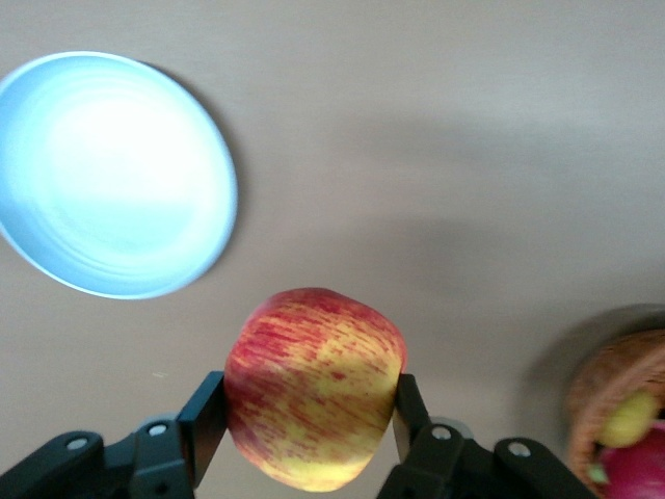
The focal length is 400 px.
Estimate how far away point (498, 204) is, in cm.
37.5
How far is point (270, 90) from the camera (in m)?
0.330
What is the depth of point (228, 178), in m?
0.336
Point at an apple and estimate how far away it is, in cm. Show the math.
Pixel: (317, 361)
Edge pixels: (268, 474), (351, 299)
Span in the image = sqrt((351 - 268)**2 + (474 - 299)**2) = 194 px
True span ~ 6.6 cm
Depth = focal length * true span / span in the image = 400 * 6.6 / 194 = 13.6 cm
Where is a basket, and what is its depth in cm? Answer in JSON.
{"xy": [629, 364], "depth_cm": 38.2}
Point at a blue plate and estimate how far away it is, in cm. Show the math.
Pixel: (118, 187)
Edge pixels: (118, 56), (118, 297)
Span in the image = 297 - 56 = 241 px
True span ~ 20.0 cm
Depth = focal length * true span / span in the image = 400 * 20.0 / 241 = 33.2 cm
